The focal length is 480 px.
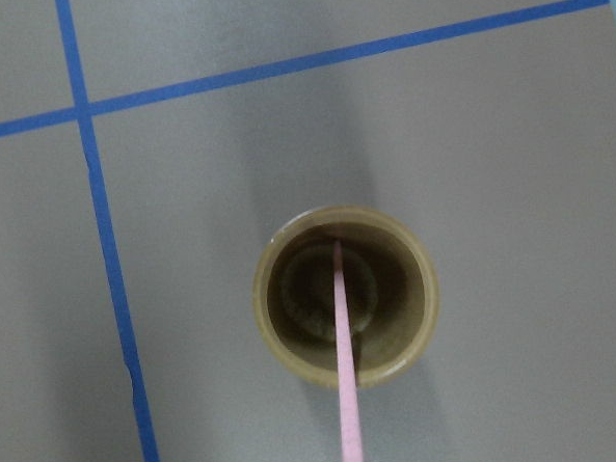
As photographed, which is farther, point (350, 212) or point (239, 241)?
point (239, 241)

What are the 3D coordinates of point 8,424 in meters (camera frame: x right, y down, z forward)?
(-0.202, 0.131, 0.325)

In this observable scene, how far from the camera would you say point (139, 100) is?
34.7cm

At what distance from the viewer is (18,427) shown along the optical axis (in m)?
0.324

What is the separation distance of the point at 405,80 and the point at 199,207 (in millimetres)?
174

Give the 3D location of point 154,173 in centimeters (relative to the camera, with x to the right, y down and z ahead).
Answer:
(-10.9, -4.0, 34.2)

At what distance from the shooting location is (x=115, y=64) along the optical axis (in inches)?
13.74

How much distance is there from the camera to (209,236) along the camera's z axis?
0.338 metres

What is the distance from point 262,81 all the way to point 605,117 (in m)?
0.250

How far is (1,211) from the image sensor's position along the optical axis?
1.110ft

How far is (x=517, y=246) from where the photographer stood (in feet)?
1.108

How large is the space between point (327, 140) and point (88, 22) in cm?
19.4

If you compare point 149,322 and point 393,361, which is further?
point 149,322

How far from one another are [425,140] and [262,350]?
0.188 metres

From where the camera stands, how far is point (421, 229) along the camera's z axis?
33.9 cm

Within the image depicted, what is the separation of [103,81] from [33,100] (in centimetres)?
5.1

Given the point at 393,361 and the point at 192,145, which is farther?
the point at 192,145

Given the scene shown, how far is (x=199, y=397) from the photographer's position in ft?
1.075

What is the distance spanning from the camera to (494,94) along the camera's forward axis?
34.8cm

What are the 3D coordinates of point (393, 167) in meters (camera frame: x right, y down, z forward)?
(0.061, -0.045, 0.343)

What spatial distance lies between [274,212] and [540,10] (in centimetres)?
24.7
